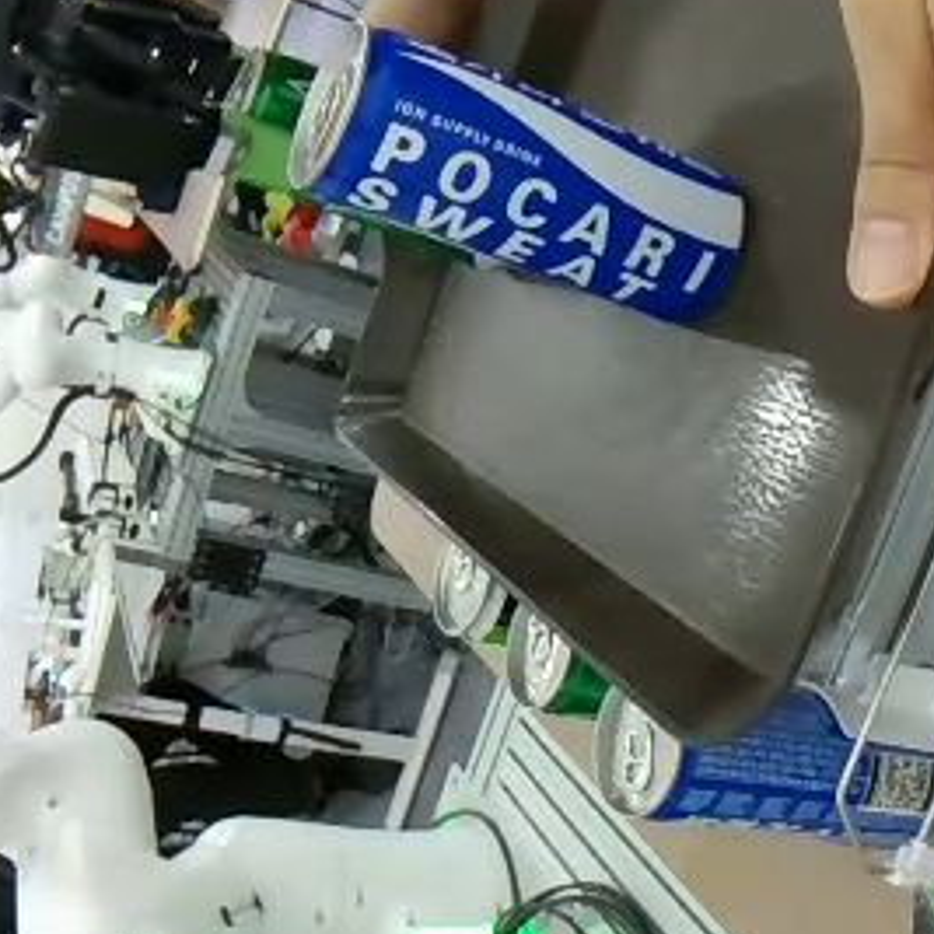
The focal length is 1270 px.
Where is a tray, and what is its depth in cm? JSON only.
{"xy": [673, 487], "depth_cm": 41.5}
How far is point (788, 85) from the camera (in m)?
0.392
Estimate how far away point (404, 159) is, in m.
0.329
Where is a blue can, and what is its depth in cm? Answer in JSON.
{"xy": [418, 138], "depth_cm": 32.8}
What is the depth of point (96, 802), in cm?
83.9
